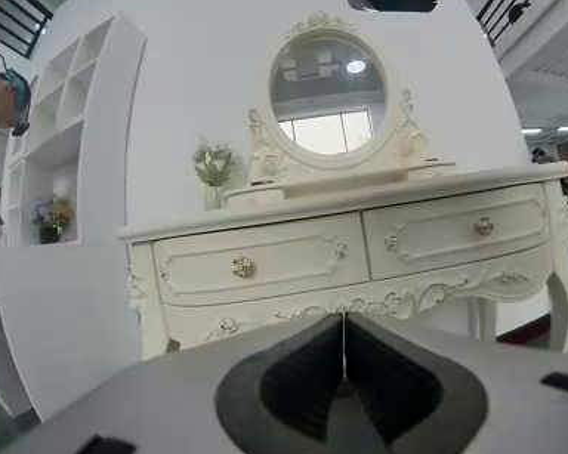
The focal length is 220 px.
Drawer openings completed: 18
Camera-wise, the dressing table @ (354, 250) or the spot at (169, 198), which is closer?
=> The dressing table @ (354, 250)
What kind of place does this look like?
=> It looks like an indoor space with white walls and furniture.
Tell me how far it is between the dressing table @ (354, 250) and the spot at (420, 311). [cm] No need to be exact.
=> About 16 cm
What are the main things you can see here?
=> Dressing table, mirror, flowers, shelves, gripper
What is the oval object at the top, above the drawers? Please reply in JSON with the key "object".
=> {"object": "mirror"}
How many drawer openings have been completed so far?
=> 18 drawer openings have been completed so far.
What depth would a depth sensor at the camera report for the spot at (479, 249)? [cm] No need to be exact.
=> About 29 cm
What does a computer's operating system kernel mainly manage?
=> Hardware resources and running processes
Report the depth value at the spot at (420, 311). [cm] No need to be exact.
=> About 33 cm
